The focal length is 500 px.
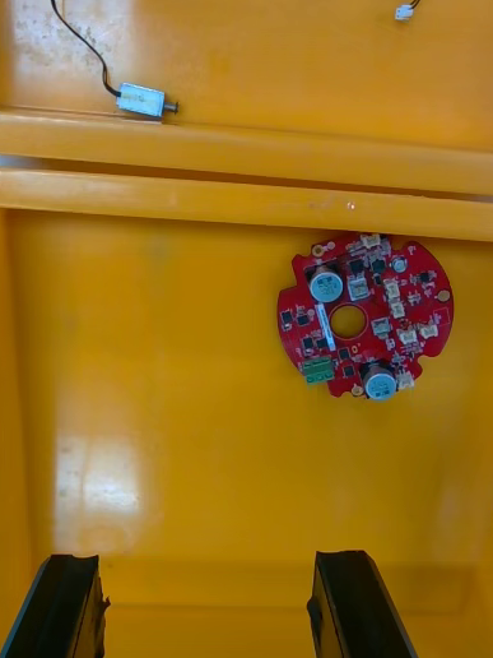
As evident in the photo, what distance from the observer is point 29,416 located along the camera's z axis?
0.933ft

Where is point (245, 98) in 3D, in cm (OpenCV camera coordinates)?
(-0.1, -10.9, 23.9)

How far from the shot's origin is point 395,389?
27.1 centimetres

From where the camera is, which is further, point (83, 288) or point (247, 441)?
point (247, 441)

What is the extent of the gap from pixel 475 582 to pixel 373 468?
0.121 metres

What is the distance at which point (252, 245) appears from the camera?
26.3 cm

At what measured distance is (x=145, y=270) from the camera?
10.32 inches

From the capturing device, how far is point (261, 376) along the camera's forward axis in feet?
0.945

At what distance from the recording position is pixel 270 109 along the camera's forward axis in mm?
242

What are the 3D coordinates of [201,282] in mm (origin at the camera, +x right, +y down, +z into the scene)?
(-24, -25, 267)

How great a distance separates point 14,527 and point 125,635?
105 millimetres

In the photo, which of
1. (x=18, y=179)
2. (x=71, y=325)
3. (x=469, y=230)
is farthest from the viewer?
(x=71, y=325)

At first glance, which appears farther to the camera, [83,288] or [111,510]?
[111,510]

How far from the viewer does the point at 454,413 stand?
0.307 metres

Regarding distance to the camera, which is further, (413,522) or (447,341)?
(413,522)

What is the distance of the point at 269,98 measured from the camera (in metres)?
0.240

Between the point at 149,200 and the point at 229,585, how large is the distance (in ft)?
0.882

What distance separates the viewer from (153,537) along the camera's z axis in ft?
1.048

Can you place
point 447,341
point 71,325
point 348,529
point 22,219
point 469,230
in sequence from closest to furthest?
point 469,230
point 22,219
point 71,325
point 447,341
point 348,529

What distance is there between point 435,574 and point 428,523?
0.147 feet

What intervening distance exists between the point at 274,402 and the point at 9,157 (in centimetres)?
18.7

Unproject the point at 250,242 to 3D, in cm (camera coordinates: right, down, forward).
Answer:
(0.2, -4.5, 26.2)

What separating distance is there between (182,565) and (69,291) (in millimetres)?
196
